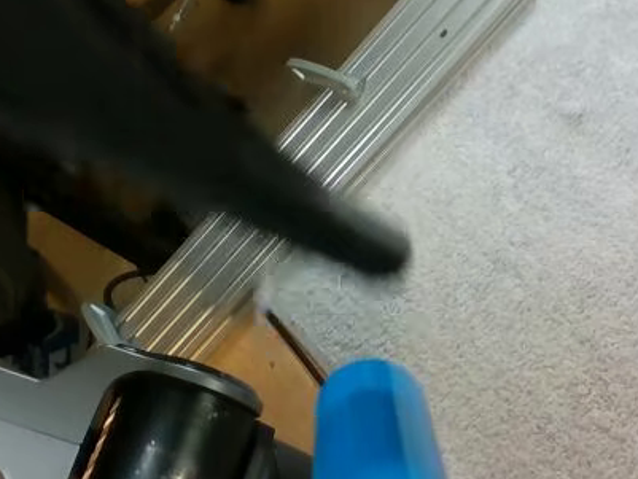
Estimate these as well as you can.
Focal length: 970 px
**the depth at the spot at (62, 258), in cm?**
212.9 centimeters.

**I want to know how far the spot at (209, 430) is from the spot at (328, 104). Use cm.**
29.7 centimeters.

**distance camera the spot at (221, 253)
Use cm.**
63.8 centimeters.

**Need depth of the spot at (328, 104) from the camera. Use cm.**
64.0 centimeters.

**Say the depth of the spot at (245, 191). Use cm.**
14.1 centimeters.

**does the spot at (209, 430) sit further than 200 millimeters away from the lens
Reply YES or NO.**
YES.

